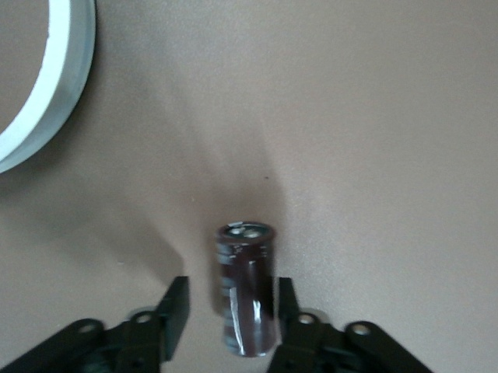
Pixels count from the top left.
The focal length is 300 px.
Query: Give me the range from the camera to the dark capacitor.
Result: 13.3 centimeters
Query: Work out how long the dark capacitor is.
Result: 6.4 centimeters
Query: From this photo, how wide is the dark capacitor?
Result: 2.4 centimeters
